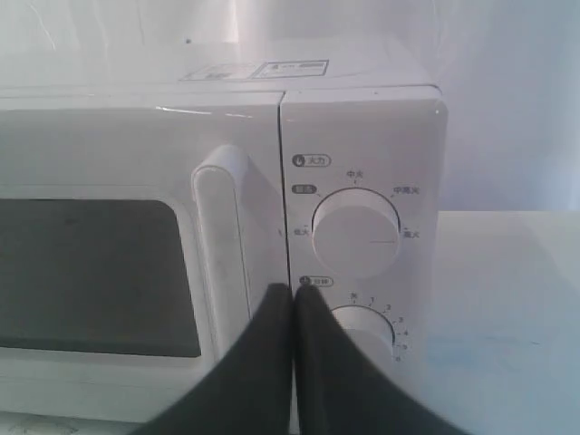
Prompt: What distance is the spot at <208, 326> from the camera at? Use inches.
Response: That's 11.1 in.

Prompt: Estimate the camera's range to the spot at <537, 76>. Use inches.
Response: I'd estimate 23.5 in.

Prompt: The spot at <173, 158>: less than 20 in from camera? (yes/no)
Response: yes

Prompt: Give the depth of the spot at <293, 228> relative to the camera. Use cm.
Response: Estimated at 24.3 cm.

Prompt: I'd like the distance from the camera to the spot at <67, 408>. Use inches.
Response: Roughly 13.9 in from the viewpoint.

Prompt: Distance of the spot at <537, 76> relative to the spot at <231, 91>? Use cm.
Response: approx 50.7 cm

